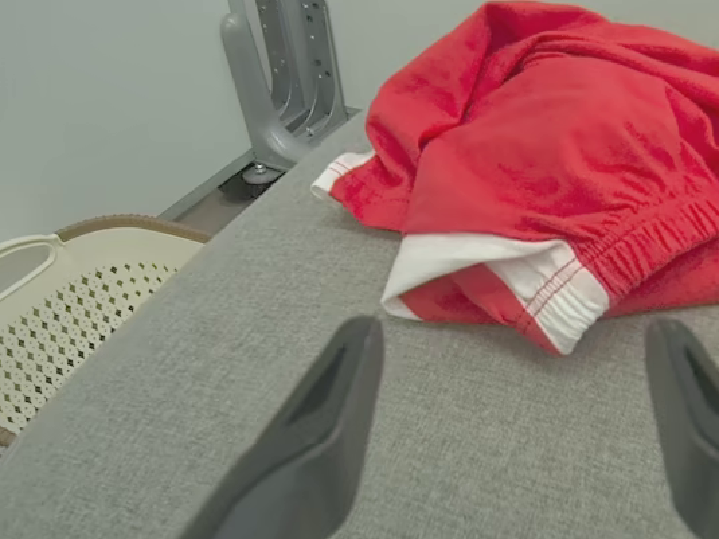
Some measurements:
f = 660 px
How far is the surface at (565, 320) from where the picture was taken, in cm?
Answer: 18.4 cm
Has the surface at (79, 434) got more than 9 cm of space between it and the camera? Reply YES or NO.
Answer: YES
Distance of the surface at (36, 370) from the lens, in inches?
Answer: 26.3 in
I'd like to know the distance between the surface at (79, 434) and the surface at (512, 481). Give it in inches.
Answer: 5.8 in
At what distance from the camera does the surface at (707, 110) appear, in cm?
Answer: 23.6 cm
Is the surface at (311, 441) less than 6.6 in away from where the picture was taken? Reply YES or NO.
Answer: YES
